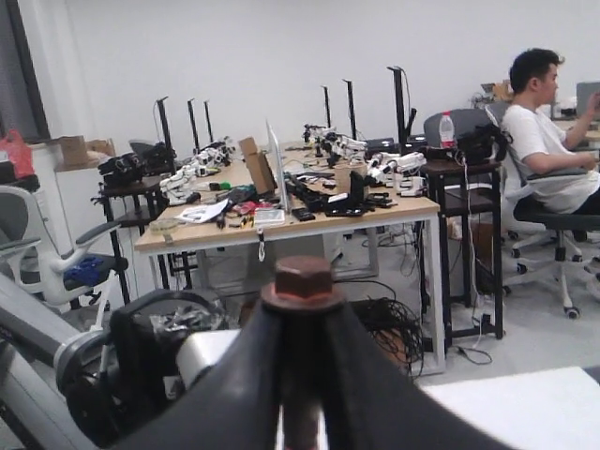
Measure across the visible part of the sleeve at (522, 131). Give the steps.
Real span: about 20.2 cm
Endpoints: (517, 115), (530, 154)
Span in pixels = sqrt((530 - 517)^2 + (154 - 115)^2) = 41 px
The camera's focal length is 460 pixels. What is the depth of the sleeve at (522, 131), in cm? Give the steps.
Depth = focal length * real span / span in pixels = 460 * 20.2 / 41 = 226.6 cm
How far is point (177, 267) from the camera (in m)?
3.091
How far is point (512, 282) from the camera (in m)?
2.640
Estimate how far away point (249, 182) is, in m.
2.635
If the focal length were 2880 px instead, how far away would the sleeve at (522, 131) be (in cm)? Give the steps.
Depth = focal length * real span / span in pixels = 2880 * 20.2 / 41 = 1418.9 cm
